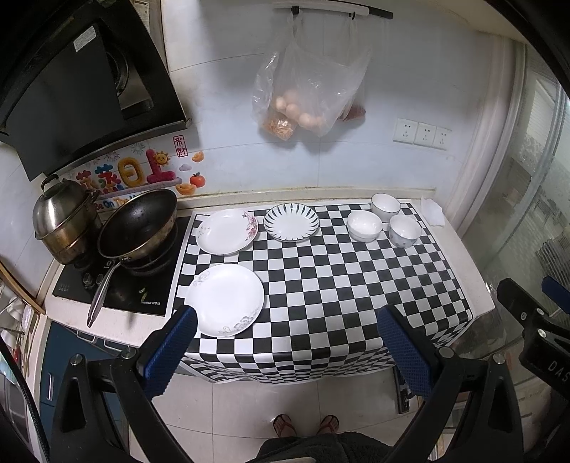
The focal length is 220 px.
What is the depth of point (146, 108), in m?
0.44
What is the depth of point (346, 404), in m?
0.96
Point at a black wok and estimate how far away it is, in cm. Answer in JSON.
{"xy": [136, 223], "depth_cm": 67.2}
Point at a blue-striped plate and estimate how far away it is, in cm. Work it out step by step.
Position in the image: (291, 223)
Edge pixels: (263, 222), (319, 222)
Size in pixels = 319 - 263 = 56 px
Actual size ≈ 19.1 cm
Distance = focal length * actual size / size in pixels = 220 * 19.1 / 56 = 75.0 cm
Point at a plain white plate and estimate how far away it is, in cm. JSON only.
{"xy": [224, 300], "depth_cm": 55.6}
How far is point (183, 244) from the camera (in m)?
0.68
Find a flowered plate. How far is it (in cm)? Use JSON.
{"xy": [227, 232], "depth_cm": 73.4}
